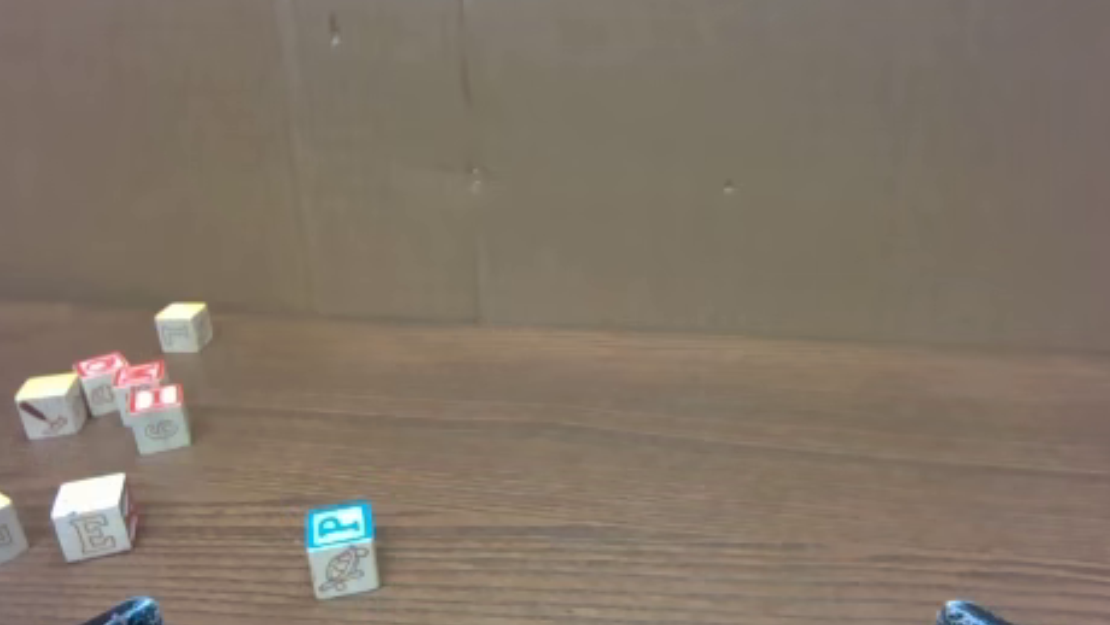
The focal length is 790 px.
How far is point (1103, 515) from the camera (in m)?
0.409
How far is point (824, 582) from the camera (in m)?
0.369
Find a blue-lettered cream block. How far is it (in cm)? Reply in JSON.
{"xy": [339, 527], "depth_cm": 36.5}
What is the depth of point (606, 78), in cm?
55.1
